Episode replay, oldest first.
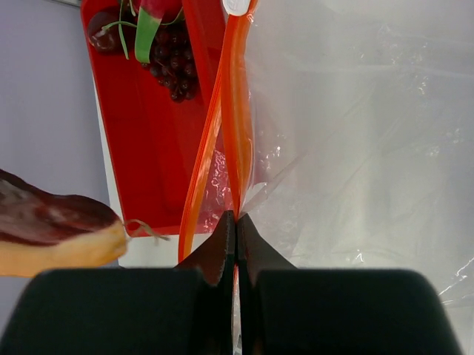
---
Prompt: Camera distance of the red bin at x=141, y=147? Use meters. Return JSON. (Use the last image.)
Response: {"estimate_m": 0.550}

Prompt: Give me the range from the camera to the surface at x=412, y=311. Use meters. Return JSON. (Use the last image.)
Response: {"estimate_m": 0.031}

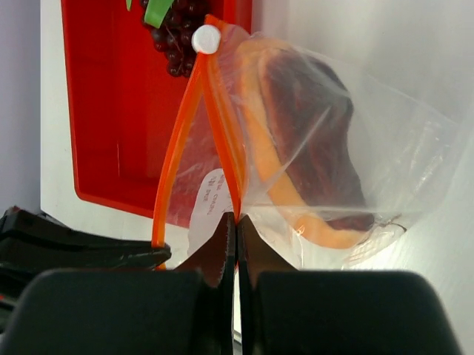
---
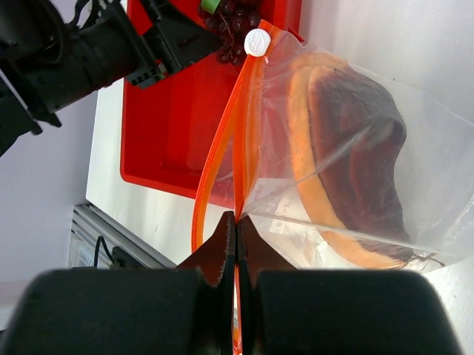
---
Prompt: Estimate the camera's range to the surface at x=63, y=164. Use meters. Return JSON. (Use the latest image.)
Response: {"estimate_m": 0.712}

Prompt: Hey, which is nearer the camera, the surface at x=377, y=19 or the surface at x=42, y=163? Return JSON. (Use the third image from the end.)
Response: {"estimate": "surface at x=377, y=19"}

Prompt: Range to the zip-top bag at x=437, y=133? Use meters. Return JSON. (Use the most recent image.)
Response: {"estimate_m": 0.295}

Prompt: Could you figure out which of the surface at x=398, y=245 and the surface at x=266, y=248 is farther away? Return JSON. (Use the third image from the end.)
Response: {"estimate": "surface at x=398, y=245"}

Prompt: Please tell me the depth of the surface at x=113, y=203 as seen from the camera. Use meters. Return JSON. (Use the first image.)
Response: {"estimate_m": 0.743}

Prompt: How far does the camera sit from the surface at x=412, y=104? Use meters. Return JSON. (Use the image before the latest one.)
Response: {"estimate_m": 0.293}

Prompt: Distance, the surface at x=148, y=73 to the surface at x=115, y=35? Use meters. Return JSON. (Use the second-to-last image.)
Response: {"estimate_m": 0.094}

